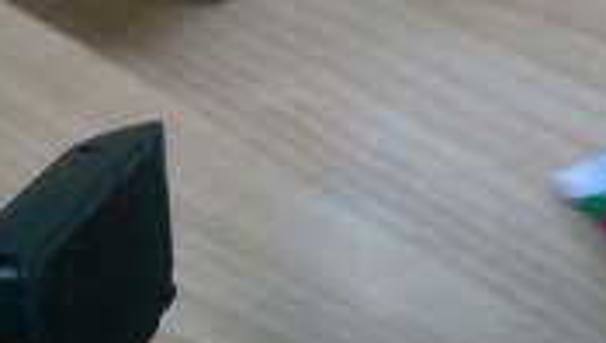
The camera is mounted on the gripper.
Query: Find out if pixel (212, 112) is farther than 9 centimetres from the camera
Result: Yes.
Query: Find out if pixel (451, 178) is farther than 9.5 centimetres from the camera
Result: Yes.
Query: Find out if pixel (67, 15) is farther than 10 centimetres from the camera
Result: Yes.
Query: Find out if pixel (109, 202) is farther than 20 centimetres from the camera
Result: No.
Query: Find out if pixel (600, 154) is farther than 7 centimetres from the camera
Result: Yes.
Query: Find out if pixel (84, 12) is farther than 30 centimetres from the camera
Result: No.
